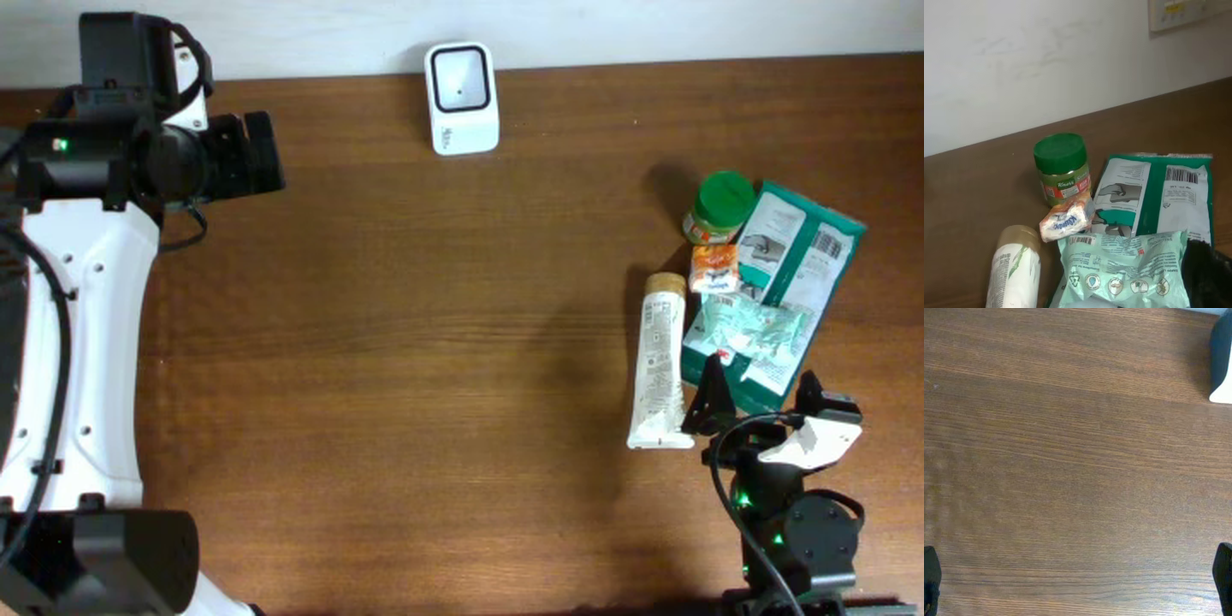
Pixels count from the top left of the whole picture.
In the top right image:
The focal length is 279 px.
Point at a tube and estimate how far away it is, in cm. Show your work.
Position in the image: (1015, 265)
Edges: (992, 264), (1039, 271)
Apparent span = √((1039 − 992)² + (271 − 264)²) = 48 px
Real span ≈ 4.5 cm
Depth = focal length × real span / apparent span = 279 × 4.5 / 48 = 26.2 cm
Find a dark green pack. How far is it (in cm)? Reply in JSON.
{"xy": [1182, 173], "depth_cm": 35.7}
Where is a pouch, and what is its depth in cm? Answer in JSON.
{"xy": [1127, 269], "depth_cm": 23.1}
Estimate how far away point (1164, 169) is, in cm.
37.5
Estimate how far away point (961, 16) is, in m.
0.509
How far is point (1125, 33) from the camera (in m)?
0.557
